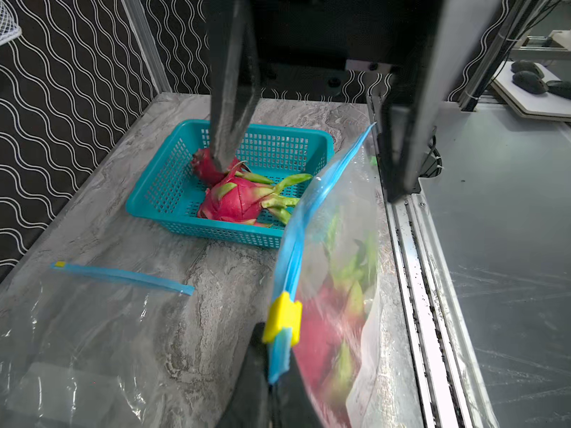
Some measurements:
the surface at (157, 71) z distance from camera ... 77.8 cm
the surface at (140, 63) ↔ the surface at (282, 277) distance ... 91.5 cm
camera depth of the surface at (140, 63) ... 71.9 cm
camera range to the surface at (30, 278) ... 42.1 cm
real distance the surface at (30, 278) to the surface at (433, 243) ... 75.7 cm
